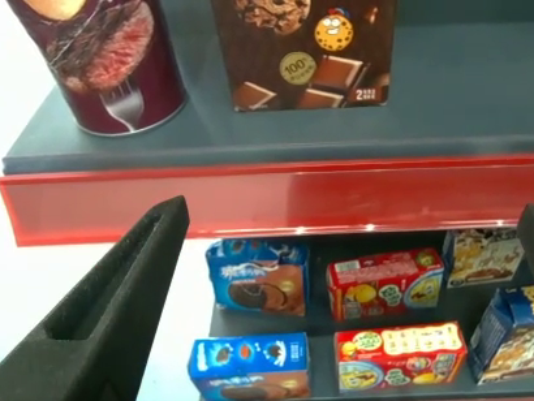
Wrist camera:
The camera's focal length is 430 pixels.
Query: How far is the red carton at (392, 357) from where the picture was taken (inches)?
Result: About 19 in.
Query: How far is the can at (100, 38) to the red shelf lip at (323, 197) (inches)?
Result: About 5 in.
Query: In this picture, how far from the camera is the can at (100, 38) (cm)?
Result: About 19 cm.
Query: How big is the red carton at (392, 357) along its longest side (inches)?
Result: About 6 in.
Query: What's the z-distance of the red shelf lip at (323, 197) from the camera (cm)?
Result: About 23 cm.
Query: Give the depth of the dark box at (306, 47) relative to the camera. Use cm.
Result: About 21 cm.
